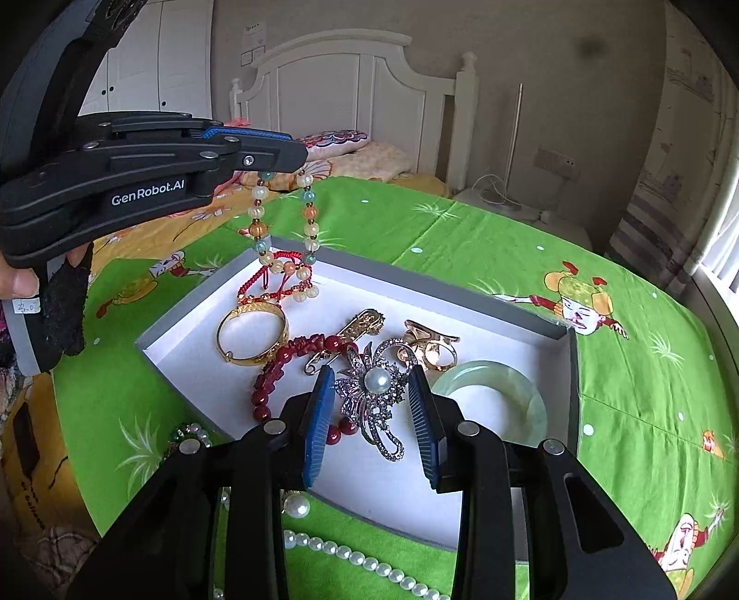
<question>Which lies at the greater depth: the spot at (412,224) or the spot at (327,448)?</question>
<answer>the spot at (412,224)</answer>
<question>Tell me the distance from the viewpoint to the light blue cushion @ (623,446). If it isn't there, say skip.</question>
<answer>skip</answer>
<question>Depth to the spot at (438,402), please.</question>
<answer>0.097 m</answer>
